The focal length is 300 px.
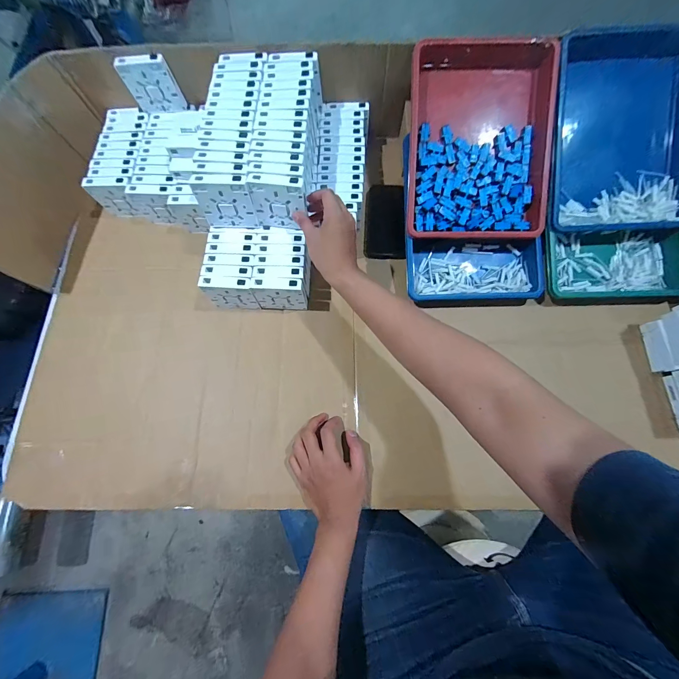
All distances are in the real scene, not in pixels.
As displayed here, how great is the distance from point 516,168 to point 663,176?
9.91 inches

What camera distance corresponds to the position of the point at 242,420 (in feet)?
1.763

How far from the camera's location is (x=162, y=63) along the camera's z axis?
0.535 m

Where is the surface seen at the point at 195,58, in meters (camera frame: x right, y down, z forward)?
(-0.272, -0.530, 0.573)

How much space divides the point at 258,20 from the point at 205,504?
2548 mm

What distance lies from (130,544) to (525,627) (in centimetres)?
131.7

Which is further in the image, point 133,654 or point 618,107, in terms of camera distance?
point 133,654

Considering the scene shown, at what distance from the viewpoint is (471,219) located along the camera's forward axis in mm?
548

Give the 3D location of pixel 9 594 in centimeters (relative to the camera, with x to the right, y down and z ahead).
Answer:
(-116.9, 90.5, 107.5)

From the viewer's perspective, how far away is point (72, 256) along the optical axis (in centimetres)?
62.1

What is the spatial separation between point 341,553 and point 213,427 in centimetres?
28.7

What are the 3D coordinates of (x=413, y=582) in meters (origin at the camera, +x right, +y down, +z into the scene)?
(0.104, 0.343, 0.429)

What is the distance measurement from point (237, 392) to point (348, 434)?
215mm

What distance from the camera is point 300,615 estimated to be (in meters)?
0.348

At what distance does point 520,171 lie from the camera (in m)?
0.535

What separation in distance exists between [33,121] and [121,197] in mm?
180

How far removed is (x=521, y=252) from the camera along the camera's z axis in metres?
0.566

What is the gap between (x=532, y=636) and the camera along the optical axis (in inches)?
14.24

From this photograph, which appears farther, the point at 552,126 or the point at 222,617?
the point at 222,617

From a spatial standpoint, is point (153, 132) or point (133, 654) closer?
point (153, 132)

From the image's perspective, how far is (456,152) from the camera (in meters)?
0.543
